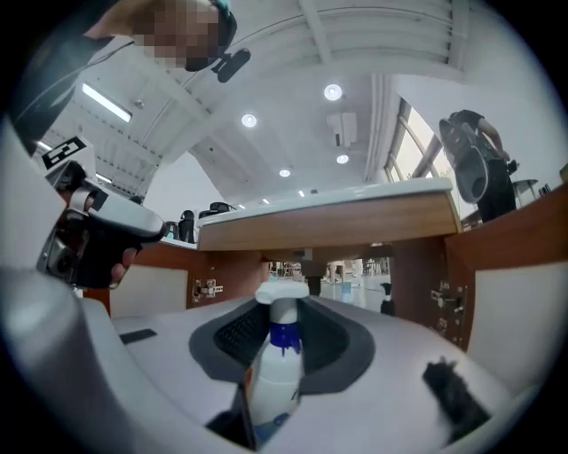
**What's the range from the camera to pixel (356, 115)? Round it.**
In this image, the depth of pixel (356, 115) is roughly 3.6 m.

**What's the range from the camera to pixel (338, 234)? Round it.**
In this image, the depth of pixel (338, 234) is roughly 0.2 m.

**What's the range from the camera to pixel (190, 216)? Round it.**
In this image, the depth of pixel (190, 216) is roughly 1.8 m.

